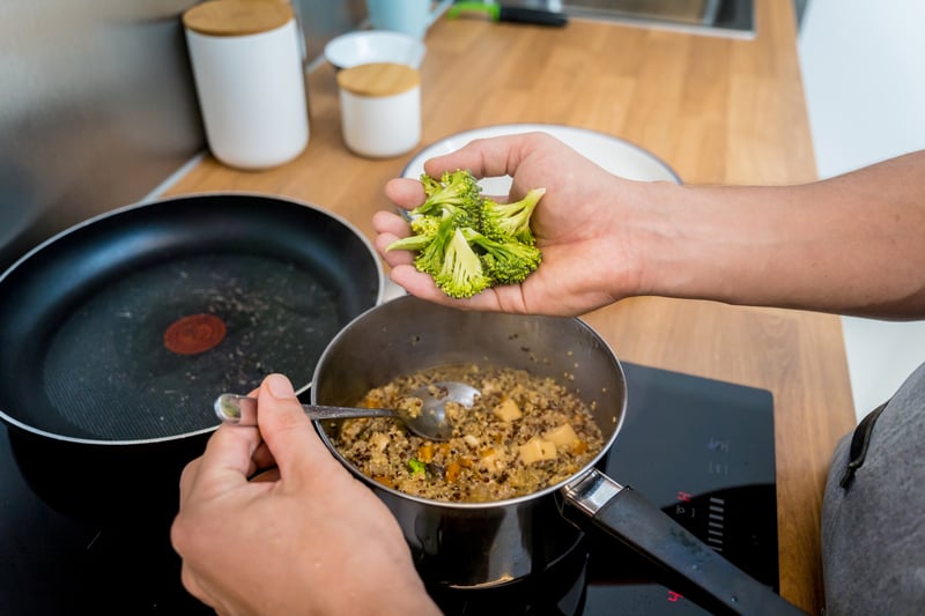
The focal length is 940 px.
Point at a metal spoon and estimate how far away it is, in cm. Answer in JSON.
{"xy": [415, 423], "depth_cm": 61.9}
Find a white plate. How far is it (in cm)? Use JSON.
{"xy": [572, 138], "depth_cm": 85.3}
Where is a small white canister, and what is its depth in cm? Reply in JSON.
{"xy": [380, 109], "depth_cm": 85.2}
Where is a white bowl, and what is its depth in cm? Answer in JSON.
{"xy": [375, 49], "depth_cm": 98.6}
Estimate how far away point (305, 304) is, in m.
0.729
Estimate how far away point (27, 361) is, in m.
0.662
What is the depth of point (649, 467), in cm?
62.8
